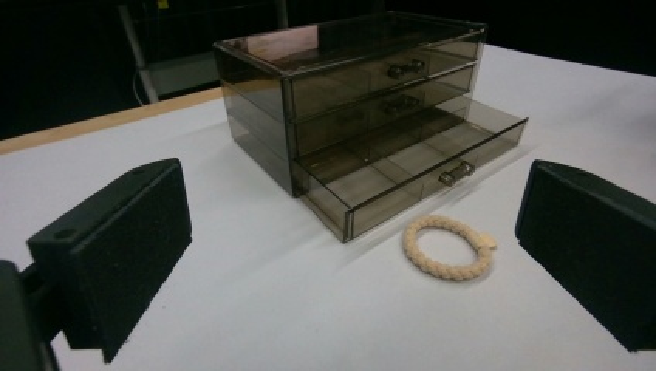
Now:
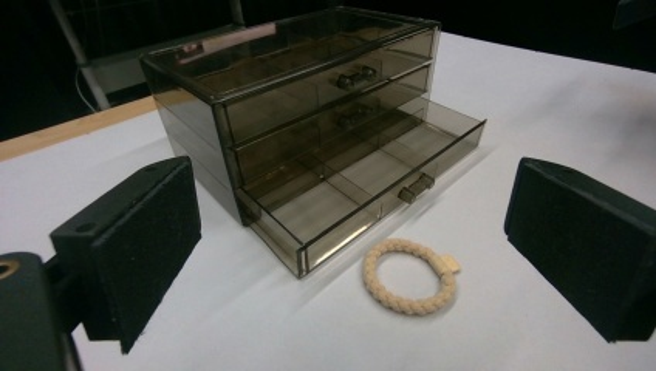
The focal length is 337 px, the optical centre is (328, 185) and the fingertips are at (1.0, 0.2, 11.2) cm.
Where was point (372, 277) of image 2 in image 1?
[412, 245]
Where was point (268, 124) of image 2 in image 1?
[325, 103]
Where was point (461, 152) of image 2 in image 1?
[501, 148]
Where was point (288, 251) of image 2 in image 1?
[334, 219]
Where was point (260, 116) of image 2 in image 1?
[319, 96]
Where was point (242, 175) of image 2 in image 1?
[297, 148]
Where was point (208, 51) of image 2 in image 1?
[272, 42]
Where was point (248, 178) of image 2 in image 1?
[302, 152]
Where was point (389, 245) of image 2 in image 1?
[428, 220]
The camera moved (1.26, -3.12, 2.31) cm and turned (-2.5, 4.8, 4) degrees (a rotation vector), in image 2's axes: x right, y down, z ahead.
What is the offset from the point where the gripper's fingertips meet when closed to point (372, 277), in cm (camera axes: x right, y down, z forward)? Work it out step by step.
Same point in image 1: (412, 245)
Lens distortion: small
With the camera's turn undone = (412, 245) rotated by (2.5, -4.8, -4) degrees = (385, 224)
Parallax in y = 224 - 277 = -53 px
Pixels from centre = 224 - 185 = 39 px
Depth = (focal length · move down - pixels from centre · move ahead) / parallax = (337 · (-3.12) - 39 · 2.31) / (-53) = (-1051.44 - 90.09) / (-53) = -1141.53 / (-53) = 21.5 cm
Right of the camera = (x - centre x) · depth / focal length = (372 - 328) · 21.5 / 337 = 2.8 cm
Down from the camera = (y - centre y) · depth / focal length = (277 - 185) · 21.5 / 337 = 5.9 cm
From the fingertips = (right, down, depth) - fingertips = (2.8, 5.9, 21.5) - (1.0, 0.2, 11.2) = (1.8, 5.7, 10.3) cm
Between the fingers? no
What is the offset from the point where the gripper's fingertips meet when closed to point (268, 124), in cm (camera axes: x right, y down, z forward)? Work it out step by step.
Same point in image 1: (325, 103)
Lens distortion: small
With the camera's turn undone = (325, 103) rotated by (2.5, -4.8, -4) degrees = (290, 88)
Parallax in y = 88 - 124 = -36 px
Pixels from centre = 88 - 185 = -97 px
Depth = (focal length · move down - pixels from centre · move ahead) / parallax = (337 · (-3.12) - (-97) · 2.31) / (-36) = (-1051.44 - (-224.07)) / (-36) = -827.37 / (-36) = 23.0 cm
Right of the camera = (x - centre x) · depth / focal length = (268 - 328) · 23.0 / 337 = -4.1 cm
Down from the camera = (y - centre y) · depth / focal length = (124 - 185) · 23.0 / 337 = -4.2 cm
From the fingertips = (right, down, depth) - fingertips = (-4.1, -4.2, 23.0) - (1.0, 0.2, 11.2) = (-5.1, -4.4, 11.8) cm
Between the fingers? no
